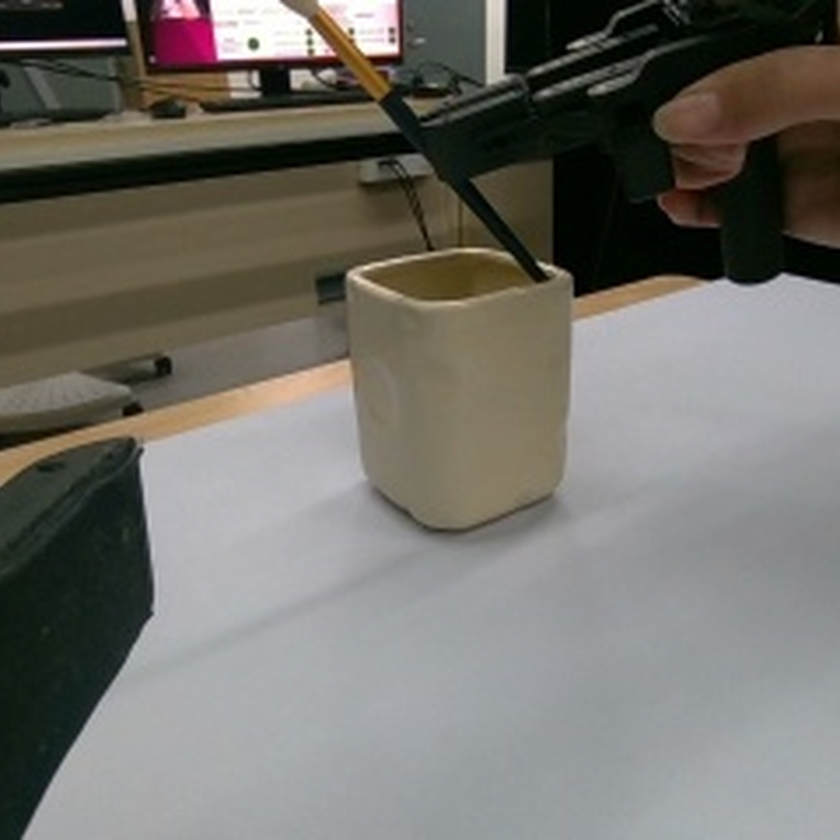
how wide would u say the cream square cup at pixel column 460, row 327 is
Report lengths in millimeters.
96 millimeters
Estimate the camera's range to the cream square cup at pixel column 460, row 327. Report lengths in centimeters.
30.1 centimeters
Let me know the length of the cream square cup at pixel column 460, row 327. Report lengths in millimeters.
136 millimeters
